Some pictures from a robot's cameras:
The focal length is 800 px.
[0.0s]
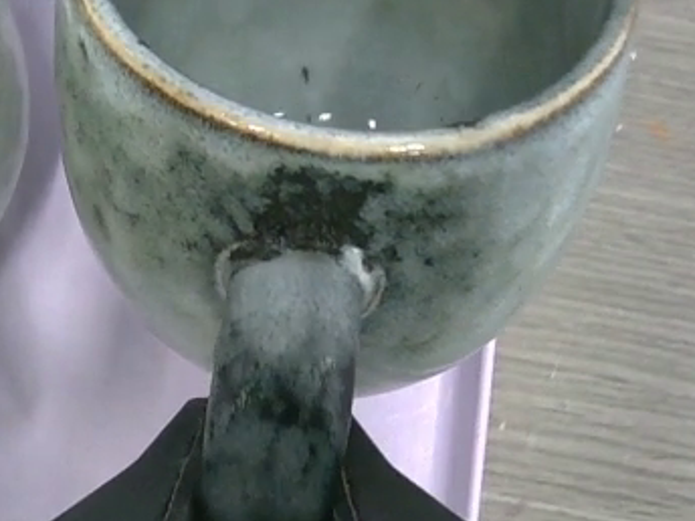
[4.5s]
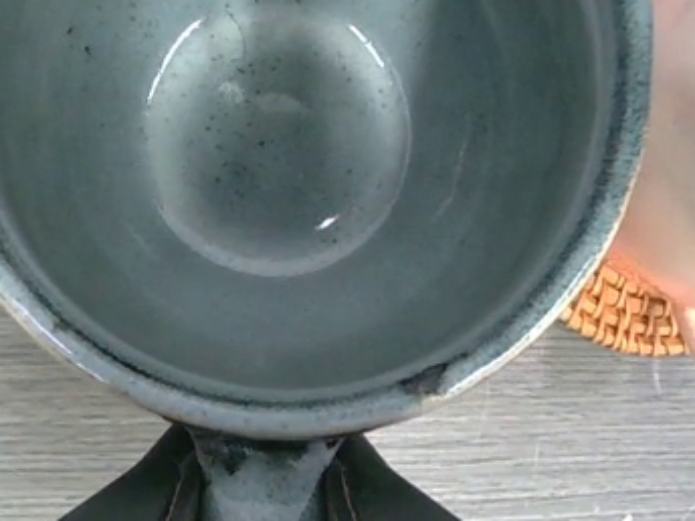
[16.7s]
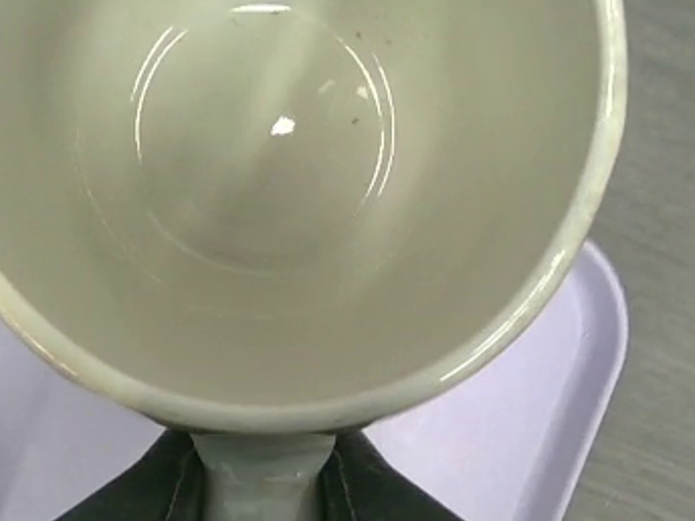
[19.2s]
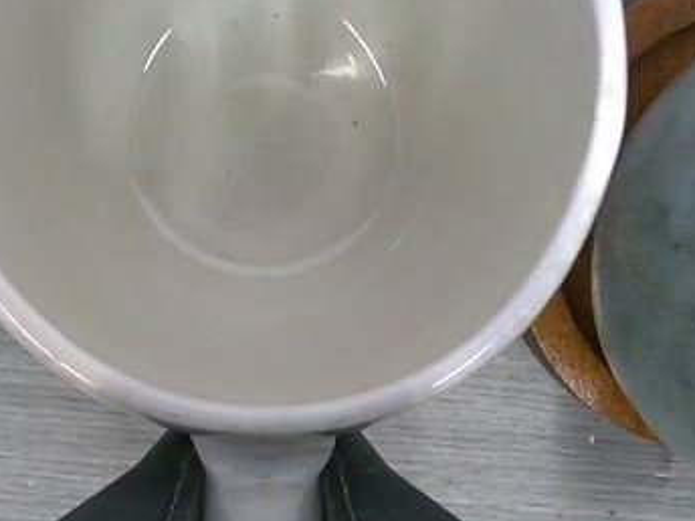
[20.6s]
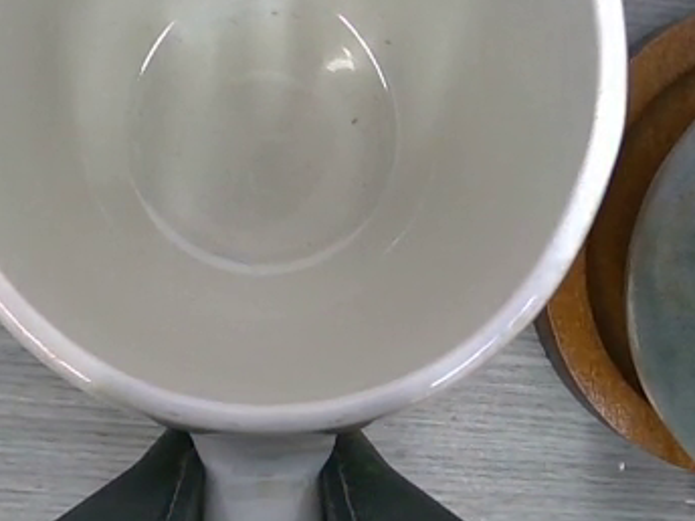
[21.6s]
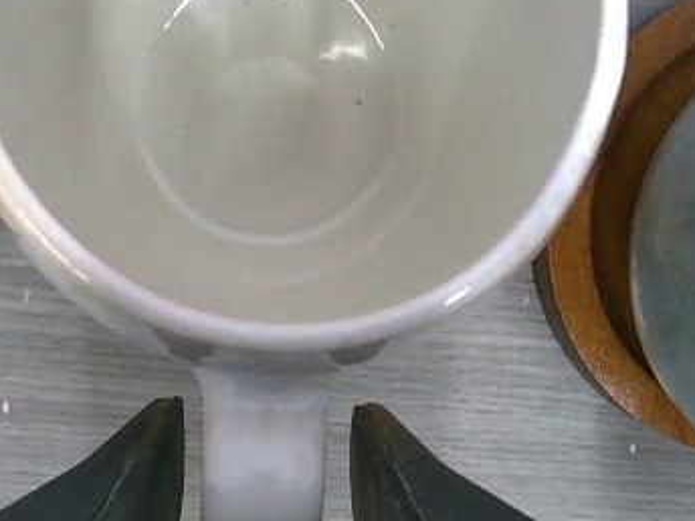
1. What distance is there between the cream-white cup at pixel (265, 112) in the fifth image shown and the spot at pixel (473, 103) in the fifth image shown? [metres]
about 0.049 m
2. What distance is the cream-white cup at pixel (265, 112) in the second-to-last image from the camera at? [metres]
about 0.162 m
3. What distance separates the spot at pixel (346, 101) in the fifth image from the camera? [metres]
about 0.161 m
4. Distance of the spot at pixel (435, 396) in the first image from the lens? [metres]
about 0.201 m
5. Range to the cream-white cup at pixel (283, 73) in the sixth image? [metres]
about 0.169 m
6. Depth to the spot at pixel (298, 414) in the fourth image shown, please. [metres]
about 0.090 m
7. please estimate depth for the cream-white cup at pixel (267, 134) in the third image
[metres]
about 0.153 m
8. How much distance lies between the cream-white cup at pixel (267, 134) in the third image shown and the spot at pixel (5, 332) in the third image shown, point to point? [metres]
about 0.114 m
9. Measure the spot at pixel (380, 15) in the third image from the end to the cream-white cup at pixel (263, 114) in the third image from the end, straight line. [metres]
about 0.032 m
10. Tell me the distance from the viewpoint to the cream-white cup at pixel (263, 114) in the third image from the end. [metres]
about 0.162 m
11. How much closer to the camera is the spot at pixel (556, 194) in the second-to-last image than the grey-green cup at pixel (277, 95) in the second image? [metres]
0.027 m
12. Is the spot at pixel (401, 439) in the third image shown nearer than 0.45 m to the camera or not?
yes
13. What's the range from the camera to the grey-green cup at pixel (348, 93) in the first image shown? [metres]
about 0.149 m
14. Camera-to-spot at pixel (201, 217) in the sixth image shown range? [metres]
about 0.167 m
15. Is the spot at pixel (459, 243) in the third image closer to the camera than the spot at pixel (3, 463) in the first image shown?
yes
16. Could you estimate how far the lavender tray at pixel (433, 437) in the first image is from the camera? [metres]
about 0.200 m
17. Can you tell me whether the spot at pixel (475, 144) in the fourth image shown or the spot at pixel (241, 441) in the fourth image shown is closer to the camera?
the spot at pixel (241, 441) in the fourth image shown
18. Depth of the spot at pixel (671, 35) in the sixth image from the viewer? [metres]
about 0.181 m
